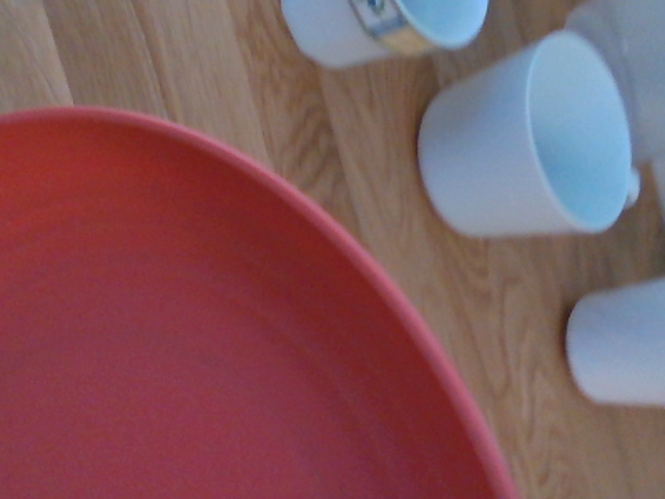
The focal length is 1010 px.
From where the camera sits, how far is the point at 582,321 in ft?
2.140

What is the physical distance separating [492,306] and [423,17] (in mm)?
187

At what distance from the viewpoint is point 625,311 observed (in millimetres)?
630

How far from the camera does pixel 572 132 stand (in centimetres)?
58.9

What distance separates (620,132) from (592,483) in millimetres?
228

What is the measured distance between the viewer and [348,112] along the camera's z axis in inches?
21.22

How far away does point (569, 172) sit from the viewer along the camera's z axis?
587mm

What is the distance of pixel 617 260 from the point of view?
72.3 centimetres

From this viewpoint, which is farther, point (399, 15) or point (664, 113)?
point (664, 113)

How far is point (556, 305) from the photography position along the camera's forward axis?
658 mm

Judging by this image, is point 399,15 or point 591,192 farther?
point 591,192

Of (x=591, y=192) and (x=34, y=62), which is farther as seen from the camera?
(x=591, y=192)

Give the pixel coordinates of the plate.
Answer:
(117, 393)

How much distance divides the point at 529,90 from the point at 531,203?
0.058 metres

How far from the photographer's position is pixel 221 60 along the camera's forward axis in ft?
1.568

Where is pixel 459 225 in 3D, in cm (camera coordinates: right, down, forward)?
(7.2, -1.4, 57.5)

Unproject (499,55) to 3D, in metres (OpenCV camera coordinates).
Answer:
(0.109, -0.126, 0.657)

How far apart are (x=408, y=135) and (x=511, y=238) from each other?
0.343 feet
